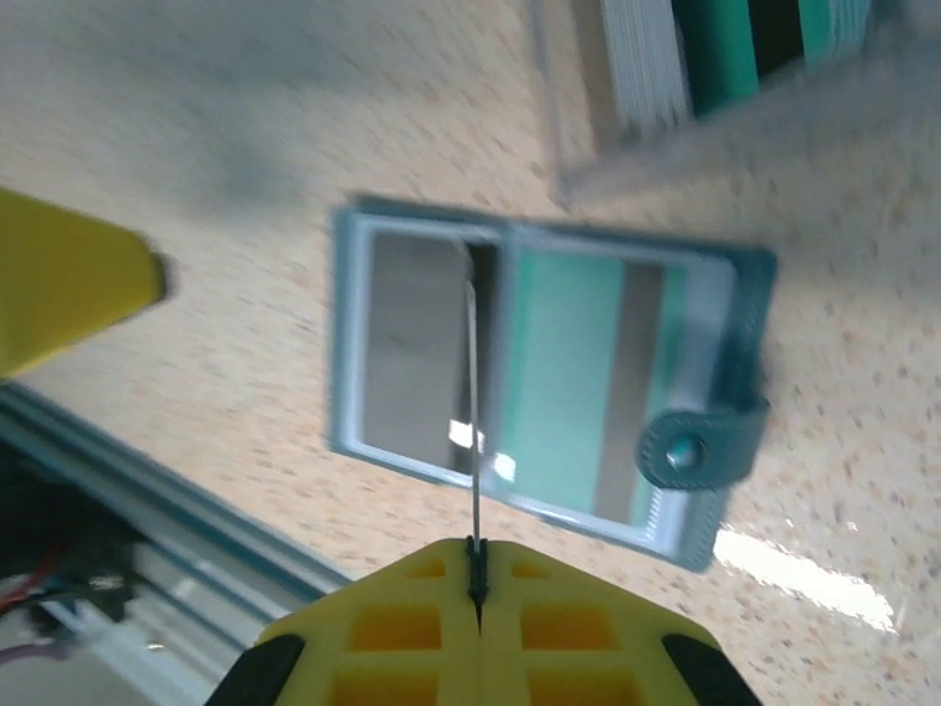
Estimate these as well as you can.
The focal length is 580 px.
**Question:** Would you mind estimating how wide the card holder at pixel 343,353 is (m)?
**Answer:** The width of the card holder at pixel 343,353 is 0.102 m.

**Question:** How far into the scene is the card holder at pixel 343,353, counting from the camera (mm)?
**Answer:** From the viewpoint of this photo, the card holder at pixel 343,353 is 236 mm away.

